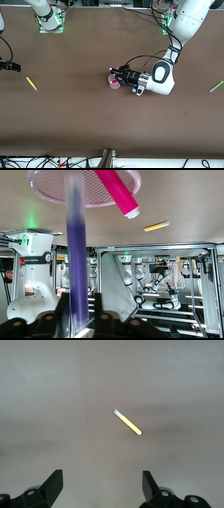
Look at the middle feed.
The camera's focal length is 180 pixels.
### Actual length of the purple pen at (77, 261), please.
12.3 centimeters

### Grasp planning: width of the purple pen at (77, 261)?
1.4 centimeters

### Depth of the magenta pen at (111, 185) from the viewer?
15.5 centimeters

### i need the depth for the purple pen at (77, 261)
13.9 centimeters

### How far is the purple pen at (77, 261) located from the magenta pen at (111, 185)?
7.3 centimeters

